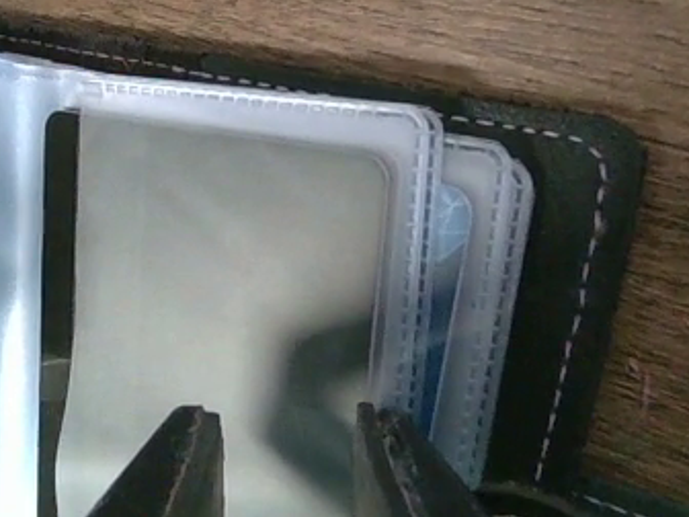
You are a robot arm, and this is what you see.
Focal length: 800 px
Relative to where the gripper currently aims, the blue credit card lies 1.9 cm right and 2.8 cm up.
Along where the gripper points, the separation between its tips and the blue credit card is 0.9 cm.
